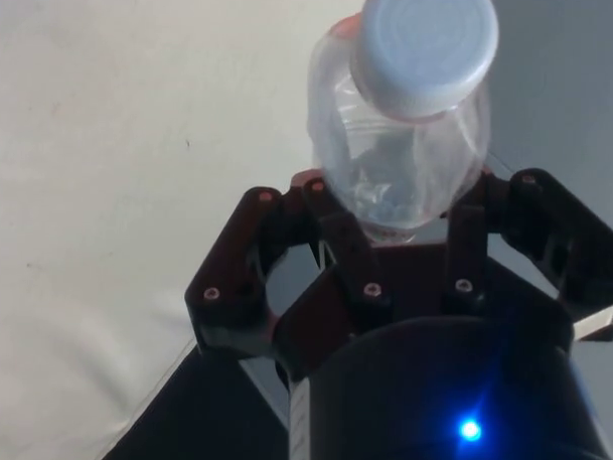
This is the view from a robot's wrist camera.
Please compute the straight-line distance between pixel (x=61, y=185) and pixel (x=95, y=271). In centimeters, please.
13.2 cm

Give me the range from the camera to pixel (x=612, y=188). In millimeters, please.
1133 mm

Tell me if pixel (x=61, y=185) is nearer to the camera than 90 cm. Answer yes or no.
Yes

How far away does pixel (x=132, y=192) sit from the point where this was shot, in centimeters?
51.6 cm

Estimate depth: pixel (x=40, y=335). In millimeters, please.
590 mm

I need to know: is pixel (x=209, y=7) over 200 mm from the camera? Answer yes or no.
Yes

